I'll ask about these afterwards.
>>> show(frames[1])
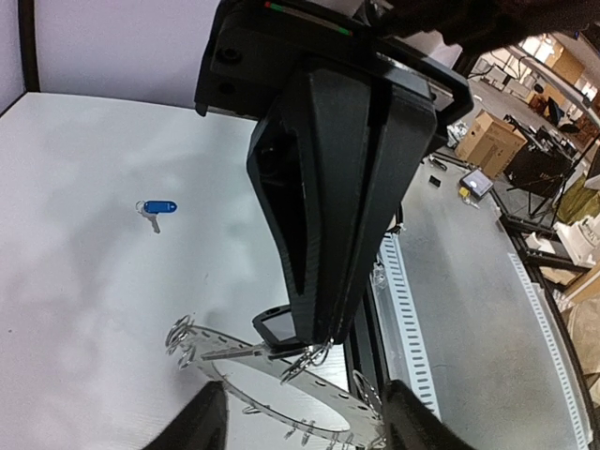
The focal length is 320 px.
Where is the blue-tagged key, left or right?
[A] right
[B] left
B
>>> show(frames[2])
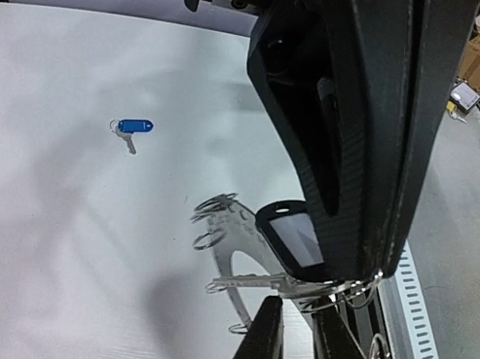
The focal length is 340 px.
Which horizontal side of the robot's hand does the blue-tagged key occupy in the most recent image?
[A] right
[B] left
B
